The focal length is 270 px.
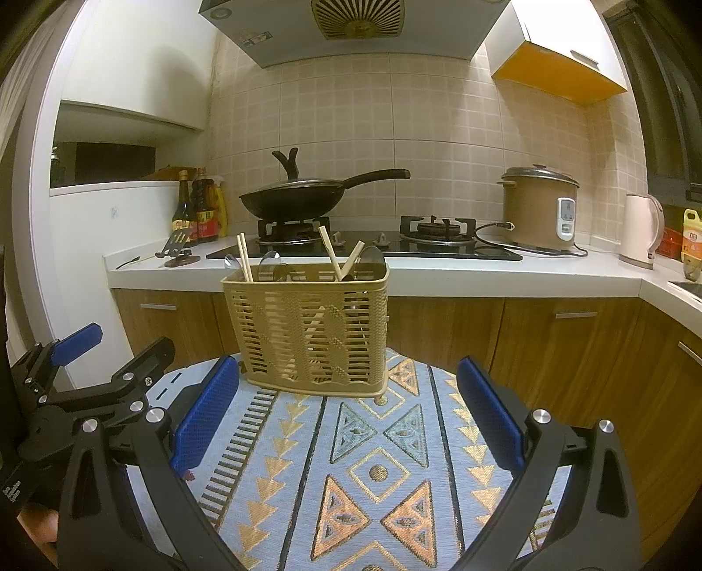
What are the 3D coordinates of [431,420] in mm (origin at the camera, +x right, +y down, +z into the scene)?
(89, 146, 259)

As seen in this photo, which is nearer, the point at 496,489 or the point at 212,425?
the point at 212,425

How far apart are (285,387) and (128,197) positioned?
79.4 cm

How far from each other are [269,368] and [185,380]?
15.0 cm

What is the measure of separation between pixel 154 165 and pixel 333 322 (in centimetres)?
137.4

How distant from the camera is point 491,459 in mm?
193

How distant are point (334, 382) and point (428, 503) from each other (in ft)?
0.583

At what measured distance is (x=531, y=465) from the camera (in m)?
0.045

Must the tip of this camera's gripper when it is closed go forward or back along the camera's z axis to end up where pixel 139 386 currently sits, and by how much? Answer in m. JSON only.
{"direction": "back", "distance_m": 0.034}

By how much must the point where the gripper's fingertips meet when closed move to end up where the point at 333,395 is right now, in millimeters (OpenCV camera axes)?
(-21, 97, 180)

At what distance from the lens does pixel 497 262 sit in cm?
48.7

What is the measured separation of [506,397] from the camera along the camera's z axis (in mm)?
74

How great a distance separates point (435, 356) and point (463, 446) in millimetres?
306

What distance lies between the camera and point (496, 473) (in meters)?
0.177

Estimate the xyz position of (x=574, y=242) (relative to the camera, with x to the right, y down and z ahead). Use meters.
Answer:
(0.968, -0.186, 0.851)

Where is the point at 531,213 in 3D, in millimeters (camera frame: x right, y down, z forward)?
(528, -210, 634)

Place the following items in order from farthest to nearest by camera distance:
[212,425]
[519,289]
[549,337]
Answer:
1. [549,337]
2. [519,289]
3. [212,425]

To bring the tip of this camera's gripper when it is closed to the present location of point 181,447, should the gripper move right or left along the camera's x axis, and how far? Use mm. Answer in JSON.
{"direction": "left", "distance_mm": 50}

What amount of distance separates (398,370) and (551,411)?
0.583 metres

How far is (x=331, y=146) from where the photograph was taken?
3.117 ft

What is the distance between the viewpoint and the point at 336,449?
0.763ft

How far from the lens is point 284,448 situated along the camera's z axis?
23.3 centimetres

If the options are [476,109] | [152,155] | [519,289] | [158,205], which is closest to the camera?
[519,289]

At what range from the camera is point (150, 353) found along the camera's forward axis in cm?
12.1

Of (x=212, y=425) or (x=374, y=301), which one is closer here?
(x=212, y=425)

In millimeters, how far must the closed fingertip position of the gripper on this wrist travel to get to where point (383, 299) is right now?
144

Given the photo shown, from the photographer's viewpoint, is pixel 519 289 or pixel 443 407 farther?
pixel 519 289
